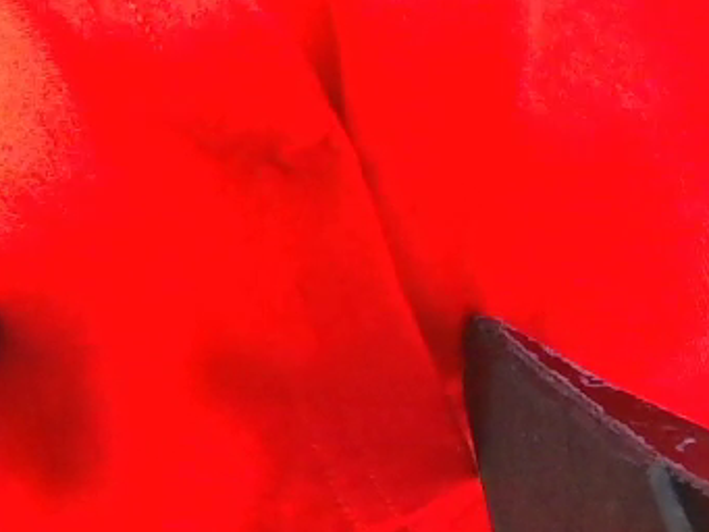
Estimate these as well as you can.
What is the depth value of point (190, 524)?
(1) 14.5 centimeters
(2) 27.3 centimeters
-> (1) 14.5 centimeters
Find the depth of point (15, 111).
(1) 25.1 centimeters
(2) 6.5 centimeters
(3) 12.8 centimeters
-> (3) 12.8 centimeters
From the camera, how far is point (604, 140)?
(1) 2.9 centimeters
(2) 13.9 centimeters
(3) 1.3 centimeters
(4) 6.4 centimeters
-> (2) 13.9 centimeters
How far from the camera would you say point (215, 94) is?
(1) 6.3 centimeters
(2) 12.9 centimeters
(3) 3.0 centimeters
-> (2) 12.9 centimeters
